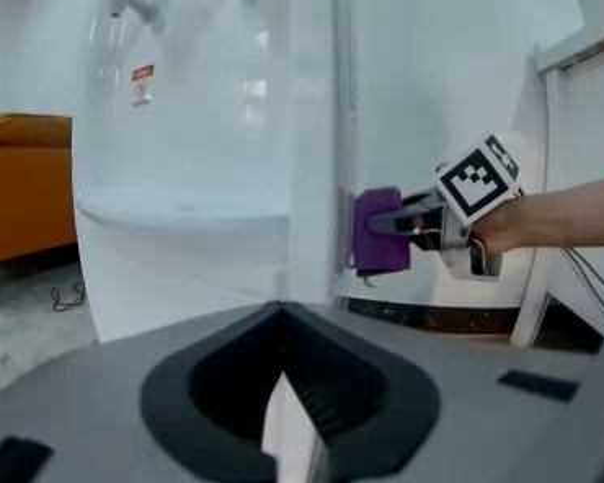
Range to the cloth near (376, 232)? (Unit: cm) 34.8 centimetres
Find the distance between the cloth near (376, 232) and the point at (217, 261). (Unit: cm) 24.2 centimetres
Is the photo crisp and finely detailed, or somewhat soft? The image is somewhat soft, with fine details such as small print hard to make out.
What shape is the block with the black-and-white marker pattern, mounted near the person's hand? A cube
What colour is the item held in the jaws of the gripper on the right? Purple
